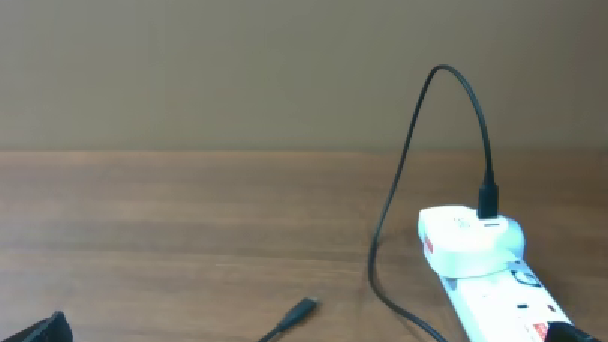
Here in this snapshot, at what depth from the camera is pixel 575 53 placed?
0.556 meters

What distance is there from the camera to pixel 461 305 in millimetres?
344

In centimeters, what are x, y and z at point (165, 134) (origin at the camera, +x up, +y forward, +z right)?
(5.0, 65.8, -18.7)

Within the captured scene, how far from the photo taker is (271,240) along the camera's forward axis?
17.84 inches

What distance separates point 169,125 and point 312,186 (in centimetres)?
23.1

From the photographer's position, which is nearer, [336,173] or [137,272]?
[137,272]

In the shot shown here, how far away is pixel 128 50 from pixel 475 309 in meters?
0.505

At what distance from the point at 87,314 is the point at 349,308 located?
0.661ft

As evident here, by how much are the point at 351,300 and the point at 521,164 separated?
0.315 m

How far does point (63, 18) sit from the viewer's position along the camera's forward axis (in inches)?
23.72

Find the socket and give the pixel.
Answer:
(499, 309)

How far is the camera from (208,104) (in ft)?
2.076

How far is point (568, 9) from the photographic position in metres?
0.536

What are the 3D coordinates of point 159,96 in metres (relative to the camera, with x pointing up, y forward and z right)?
(0.097, 0.635, -0.189)

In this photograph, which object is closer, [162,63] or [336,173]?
[336,173]

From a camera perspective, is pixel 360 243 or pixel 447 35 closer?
pixel 360 243

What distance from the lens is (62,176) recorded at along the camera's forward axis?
1.980 ft

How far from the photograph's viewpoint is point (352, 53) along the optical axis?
583mm
